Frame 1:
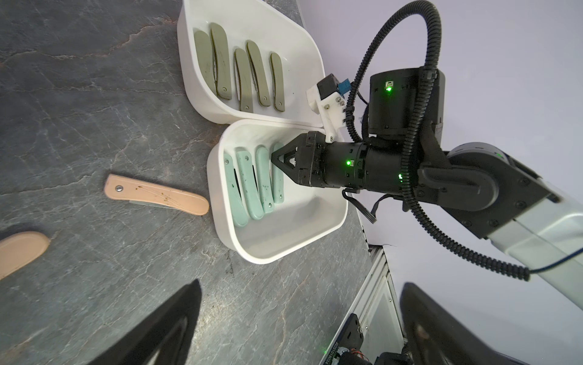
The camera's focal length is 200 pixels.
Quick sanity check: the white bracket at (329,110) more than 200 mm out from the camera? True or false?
True
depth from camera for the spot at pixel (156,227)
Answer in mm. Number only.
223
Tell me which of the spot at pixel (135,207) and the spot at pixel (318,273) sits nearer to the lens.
spot at pixel (135,207)
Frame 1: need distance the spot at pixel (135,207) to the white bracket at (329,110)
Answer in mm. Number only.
233
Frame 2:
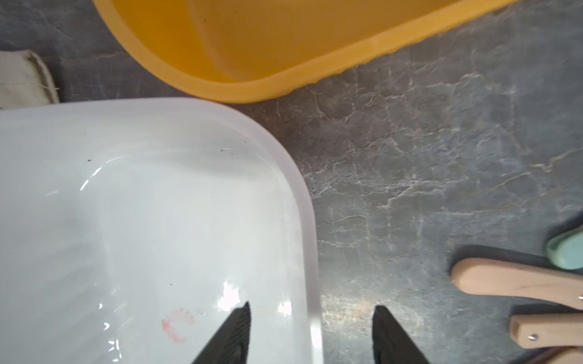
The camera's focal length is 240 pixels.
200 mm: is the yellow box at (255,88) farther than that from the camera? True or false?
False
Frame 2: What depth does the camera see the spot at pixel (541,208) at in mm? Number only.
149
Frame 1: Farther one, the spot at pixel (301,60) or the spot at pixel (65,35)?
spot at pixel (301,60)
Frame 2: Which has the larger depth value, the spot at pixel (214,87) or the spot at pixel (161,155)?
spot at pixel (161,155)
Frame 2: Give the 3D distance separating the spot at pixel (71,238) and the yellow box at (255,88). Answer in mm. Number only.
159
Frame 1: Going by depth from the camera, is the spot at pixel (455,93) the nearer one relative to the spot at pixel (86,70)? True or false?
False
